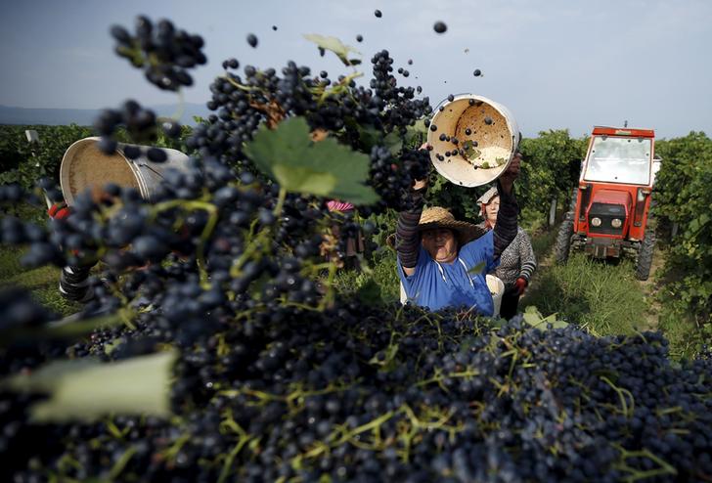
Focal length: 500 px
### width of the woman wearing straw hat near x=452, y=250, in feet? No need to be exact.
2

### How far is it from the grape-stained bucket near x=112, y=169 over to the woman wearing straw hat near x=452, y=250, in feet? No need to be exact.
5

### Of the grape-stained bucket near x=112, y=169 and the straw hat near x=445, y=222, which sits deeper in the scene?
straw hat

